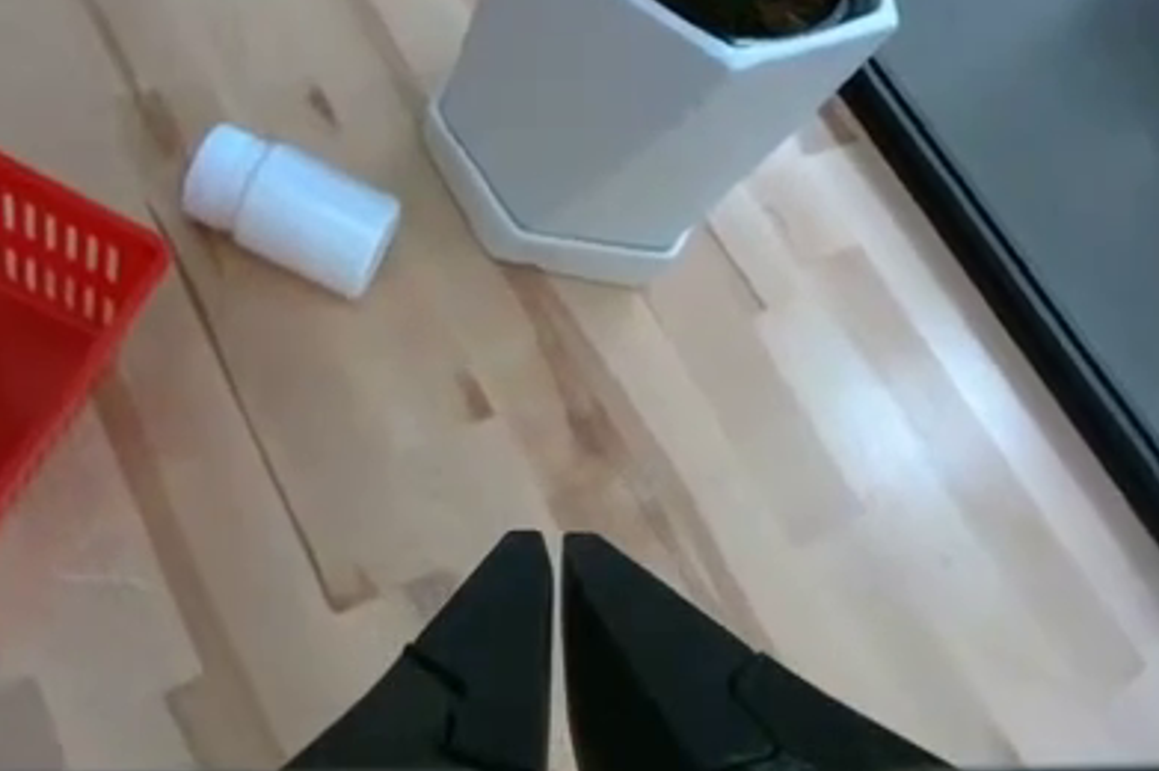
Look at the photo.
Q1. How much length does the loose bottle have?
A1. It's about 74mm long.

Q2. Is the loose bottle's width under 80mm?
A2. yes

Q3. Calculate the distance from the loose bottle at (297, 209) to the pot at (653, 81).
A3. Roughly 126mm.

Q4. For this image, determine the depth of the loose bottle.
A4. The loose bottle sits about 334mm away.

